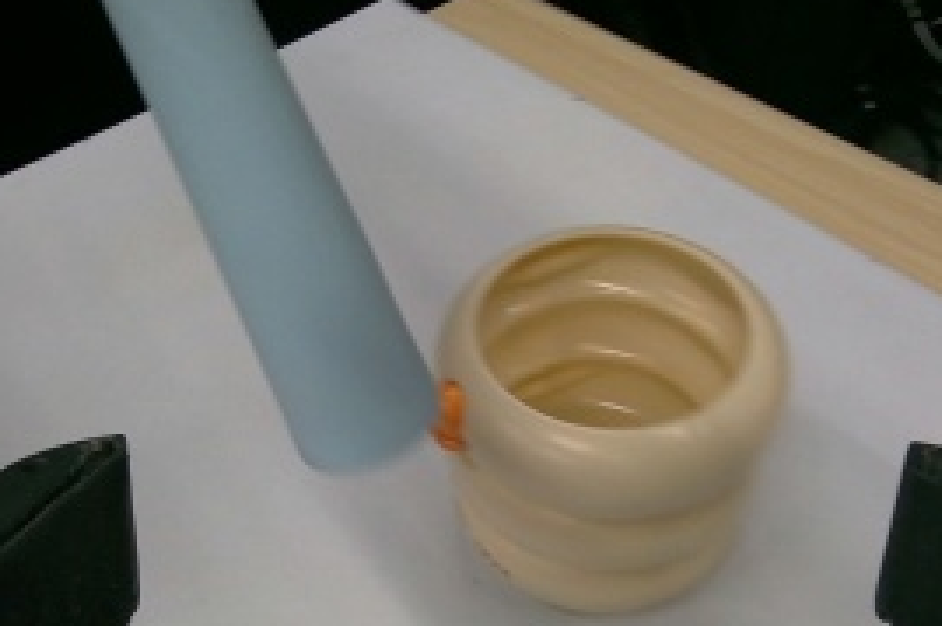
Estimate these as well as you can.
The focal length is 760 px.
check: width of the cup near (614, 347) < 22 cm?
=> Yep.
